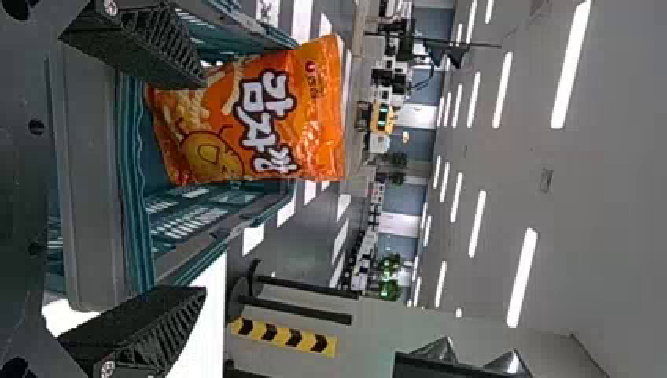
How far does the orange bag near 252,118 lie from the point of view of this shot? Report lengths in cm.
37.7
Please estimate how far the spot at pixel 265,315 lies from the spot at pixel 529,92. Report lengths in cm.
437.1
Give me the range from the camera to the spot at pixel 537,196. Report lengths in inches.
153.3
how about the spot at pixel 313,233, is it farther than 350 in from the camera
no
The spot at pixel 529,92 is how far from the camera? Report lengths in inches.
180.3
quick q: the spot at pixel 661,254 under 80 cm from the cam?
no
